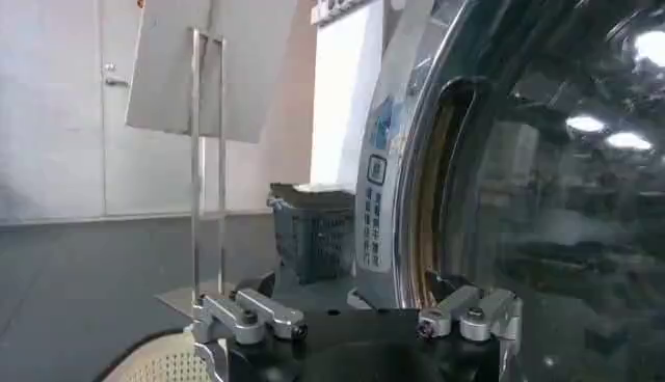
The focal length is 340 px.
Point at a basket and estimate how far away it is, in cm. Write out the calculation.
Location: (313, 215)
Edges: (311, 192), (311, 282)
Size in the image = 282 − 192 = 90 px
Actual size ≈ 42.5 cm
Depth = focal length × actual size / size in the image = 340 × 42.5 / 90 = 160.6 cm
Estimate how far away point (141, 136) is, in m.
2.790
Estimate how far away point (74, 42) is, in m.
2.500
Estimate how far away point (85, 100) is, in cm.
257.9
